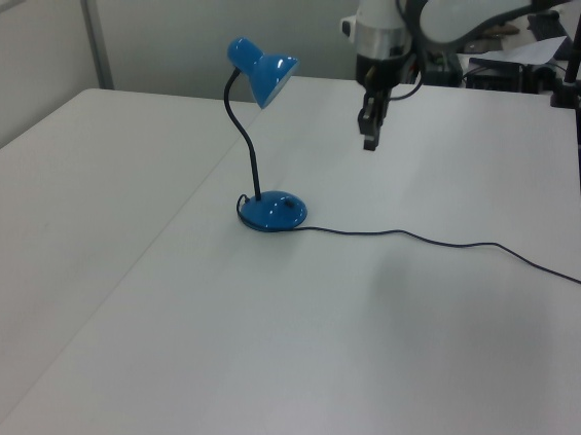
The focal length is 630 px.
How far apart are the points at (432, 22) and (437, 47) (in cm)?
4.6
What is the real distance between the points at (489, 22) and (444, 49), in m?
0.068
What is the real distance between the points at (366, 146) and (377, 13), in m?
0.241
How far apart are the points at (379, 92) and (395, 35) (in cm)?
9.6
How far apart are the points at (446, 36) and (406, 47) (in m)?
0.139
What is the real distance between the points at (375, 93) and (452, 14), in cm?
21.4
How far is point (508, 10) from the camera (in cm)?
79.5
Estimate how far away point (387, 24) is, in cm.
91.9
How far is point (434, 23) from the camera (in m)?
0.812
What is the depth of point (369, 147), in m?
1.088
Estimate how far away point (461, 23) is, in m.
0.806
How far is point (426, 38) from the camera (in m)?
0.836
